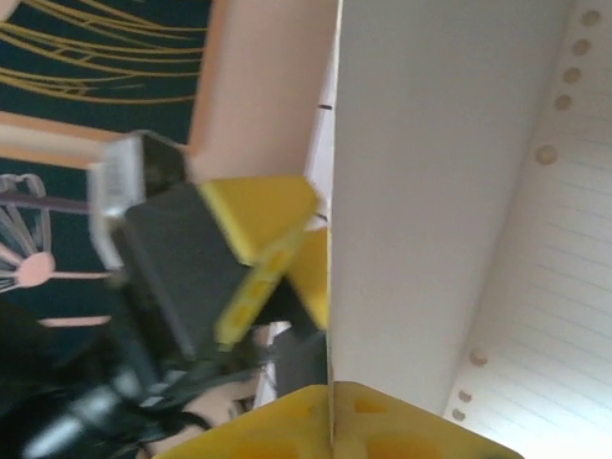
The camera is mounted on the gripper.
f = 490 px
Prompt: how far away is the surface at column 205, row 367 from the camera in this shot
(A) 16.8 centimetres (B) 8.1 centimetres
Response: A

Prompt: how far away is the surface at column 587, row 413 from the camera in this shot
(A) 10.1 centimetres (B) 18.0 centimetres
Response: B

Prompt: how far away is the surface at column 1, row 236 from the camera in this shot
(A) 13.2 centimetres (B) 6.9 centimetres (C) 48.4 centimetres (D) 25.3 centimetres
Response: C

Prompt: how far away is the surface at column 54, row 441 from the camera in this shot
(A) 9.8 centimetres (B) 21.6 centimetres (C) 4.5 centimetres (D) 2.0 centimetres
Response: B

